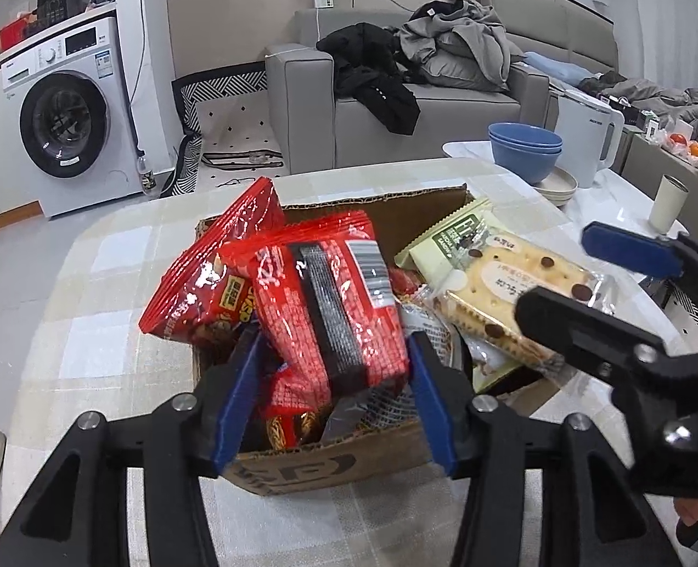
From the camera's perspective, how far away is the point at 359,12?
186.5 centimetres

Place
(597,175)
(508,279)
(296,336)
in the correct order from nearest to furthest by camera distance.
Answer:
(296,336) → (508,279) → (597,175)

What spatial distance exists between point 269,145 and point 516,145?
1842 mm

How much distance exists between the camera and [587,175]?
0.912 meters

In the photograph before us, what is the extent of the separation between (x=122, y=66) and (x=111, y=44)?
6.09 inches

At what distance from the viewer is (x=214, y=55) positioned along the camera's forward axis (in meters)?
1.911

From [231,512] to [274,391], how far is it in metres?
0.208

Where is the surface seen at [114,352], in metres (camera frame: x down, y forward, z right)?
(0.088, 0.325, -0.273)

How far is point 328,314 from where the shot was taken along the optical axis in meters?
0.111

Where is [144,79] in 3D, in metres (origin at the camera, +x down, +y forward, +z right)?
(-1.043, 1.298, -1.073)

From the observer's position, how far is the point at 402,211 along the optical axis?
316mm

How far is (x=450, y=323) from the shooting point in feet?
0.622

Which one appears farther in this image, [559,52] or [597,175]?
[559,52]

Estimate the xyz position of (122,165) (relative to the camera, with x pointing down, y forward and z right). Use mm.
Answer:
(-644, 1528, -1292)

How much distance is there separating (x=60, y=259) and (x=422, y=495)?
1.956m

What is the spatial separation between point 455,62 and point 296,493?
7.910 feet

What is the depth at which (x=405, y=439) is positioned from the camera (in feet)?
0.531

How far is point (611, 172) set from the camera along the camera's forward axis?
1.111m

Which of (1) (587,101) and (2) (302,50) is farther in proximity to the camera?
(2) (302,50)

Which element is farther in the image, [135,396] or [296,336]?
[135,396]

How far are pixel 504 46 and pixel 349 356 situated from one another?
2552 millimetres

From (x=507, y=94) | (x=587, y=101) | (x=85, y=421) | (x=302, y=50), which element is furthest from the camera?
(x=507, y=94)

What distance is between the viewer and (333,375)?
0.334 ft
